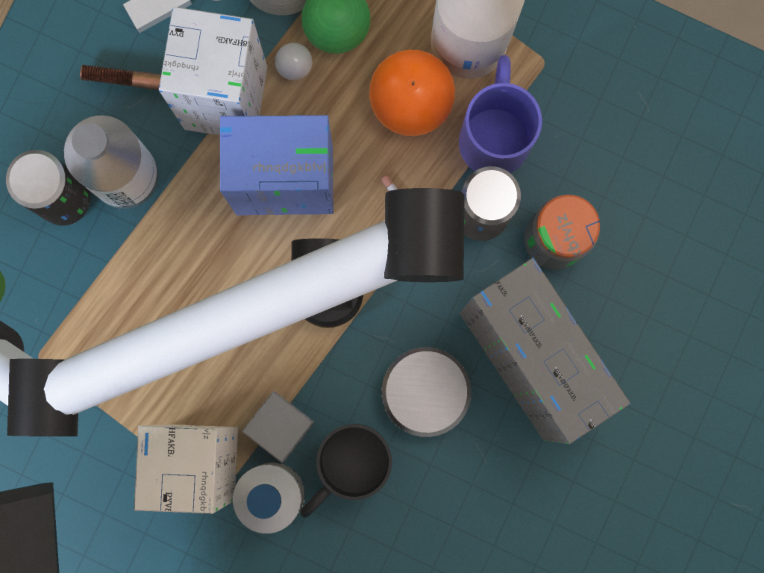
The mug at column 351, row 465 is at a depth of 4.9 feet.
The scene depth at the ball at column 293, row 61 is 4.9 feet.
The distance from the camera to the spot at pixel column 294, row 301 is 3.5 feet.
